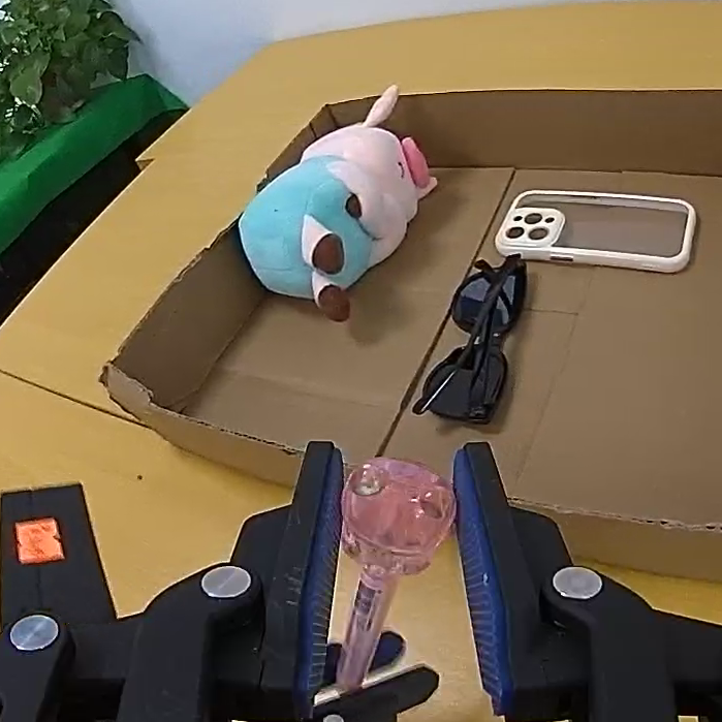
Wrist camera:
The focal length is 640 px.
Could you tell me whether the teal-and-pink plush toy would fit into a gap 5.8 centimeters wide? True or false?
Answer: False
Estimate the actual length of the teal-and-pink plush toy. Measure in centimetres. Leave out the unit.
Answer: 15.8
If I'm looking through this camera, how far away is the white phone case, in centimetres? Leave out the unit.
Answer: 46.5
